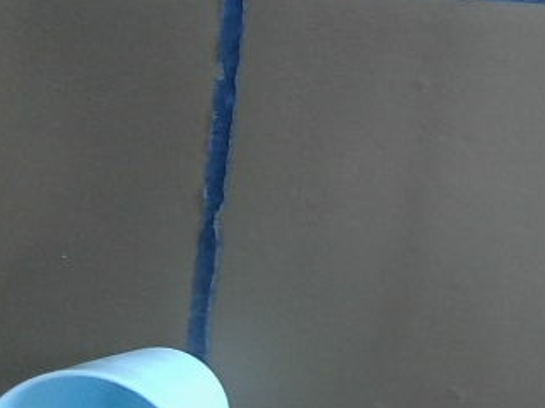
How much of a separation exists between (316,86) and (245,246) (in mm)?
72

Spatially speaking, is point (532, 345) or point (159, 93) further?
point (159, 93)

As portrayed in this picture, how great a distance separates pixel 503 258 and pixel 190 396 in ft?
0.432

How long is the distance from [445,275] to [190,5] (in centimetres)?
15.2

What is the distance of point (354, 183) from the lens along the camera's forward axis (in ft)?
1.047

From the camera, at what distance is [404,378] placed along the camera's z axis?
12.54 inches

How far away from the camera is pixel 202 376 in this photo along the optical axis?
0.311m

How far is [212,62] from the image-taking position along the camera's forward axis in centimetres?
32.7

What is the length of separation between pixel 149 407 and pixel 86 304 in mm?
50

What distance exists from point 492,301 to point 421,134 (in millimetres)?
73

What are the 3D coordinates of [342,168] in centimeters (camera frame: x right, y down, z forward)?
(2.8, -1.5, 32.0)

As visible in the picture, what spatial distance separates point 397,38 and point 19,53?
0.515 feet

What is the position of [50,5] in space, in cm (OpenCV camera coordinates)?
(-9.2, -8.2, 33.7)

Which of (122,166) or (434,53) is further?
(122,166)

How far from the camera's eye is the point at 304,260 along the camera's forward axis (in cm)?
32.4

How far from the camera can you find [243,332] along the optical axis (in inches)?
12.95

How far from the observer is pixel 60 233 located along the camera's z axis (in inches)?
13.39

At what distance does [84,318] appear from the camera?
0.340m

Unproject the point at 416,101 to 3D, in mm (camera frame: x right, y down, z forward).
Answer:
(58, -41, 314)

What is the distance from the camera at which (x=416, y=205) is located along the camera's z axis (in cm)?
31.5

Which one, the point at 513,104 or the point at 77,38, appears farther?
the point at 77,38
